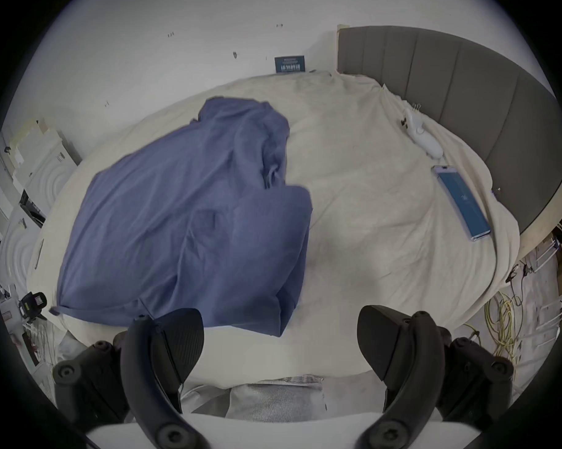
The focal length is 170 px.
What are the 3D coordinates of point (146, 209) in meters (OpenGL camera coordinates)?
(-0.226, 0.026, -0.237)

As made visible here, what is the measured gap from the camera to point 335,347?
0.429 feet

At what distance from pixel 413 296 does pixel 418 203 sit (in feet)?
0.422

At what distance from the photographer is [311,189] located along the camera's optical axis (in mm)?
226

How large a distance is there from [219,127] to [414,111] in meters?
0.487

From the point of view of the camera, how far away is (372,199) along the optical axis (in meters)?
0.207

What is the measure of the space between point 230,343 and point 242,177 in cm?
20.5

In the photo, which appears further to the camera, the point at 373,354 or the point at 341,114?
the point at 341,114

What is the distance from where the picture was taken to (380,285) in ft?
0.500

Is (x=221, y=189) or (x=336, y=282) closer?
(x=336, y=282)

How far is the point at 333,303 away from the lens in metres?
0.152

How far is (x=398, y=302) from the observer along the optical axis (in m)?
0.140

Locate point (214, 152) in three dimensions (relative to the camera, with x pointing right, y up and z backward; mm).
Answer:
(-119, 128, -280)

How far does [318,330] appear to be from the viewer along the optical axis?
0.465ft

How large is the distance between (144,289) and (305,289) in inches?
7.88

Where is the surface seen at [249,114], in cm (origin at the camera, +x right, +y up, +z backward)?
(-7.3, 25.3, -34.4)

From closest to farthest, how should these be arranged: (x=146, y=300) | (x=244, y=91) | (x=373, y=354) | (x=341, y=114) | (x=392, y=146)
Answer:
(x=373, y=354), (x=146, y=300), (x=392, y=146), (x=341, y=114), (x=244, y=91)

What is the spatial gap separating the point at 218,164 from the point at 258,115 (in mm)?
168

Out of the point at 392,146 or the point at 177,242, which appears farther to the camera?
the point at 392,146

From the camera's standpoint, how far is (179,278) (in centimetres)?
17.0

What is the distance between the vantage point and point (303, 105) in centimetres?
36.6

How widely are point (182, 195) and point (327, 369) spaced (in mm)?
291

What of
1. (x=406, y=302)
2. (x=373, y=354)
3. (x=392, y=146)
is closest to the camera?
(x=373, y=354)
